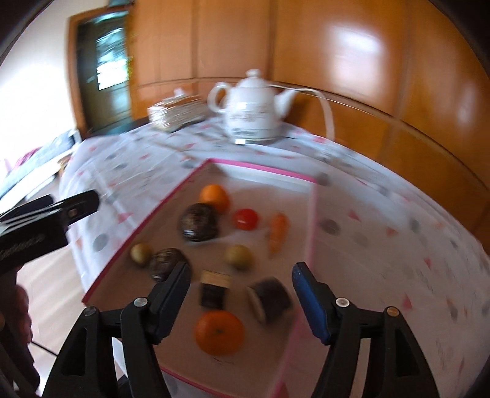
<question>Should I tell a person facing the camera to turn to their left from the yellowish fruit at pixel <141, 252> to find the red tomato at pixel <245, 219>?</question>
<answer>yes</answer>
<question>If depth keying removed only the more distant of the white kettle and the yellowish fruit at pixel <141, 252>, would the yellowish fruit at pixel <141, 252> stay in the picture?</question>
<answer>yes</answer>
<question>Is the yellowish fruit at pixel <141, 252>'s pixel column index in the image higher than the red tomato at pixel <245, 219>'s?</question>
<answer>no</answer>
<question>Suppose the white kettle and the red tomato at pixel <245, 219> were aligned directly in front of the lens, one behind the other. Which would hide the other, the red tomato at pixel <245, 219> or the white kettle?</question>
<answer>the red tomato</answer>
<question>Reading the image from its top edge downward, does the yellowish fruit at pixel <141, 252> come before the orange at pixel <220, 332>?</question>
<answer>yes</answer>
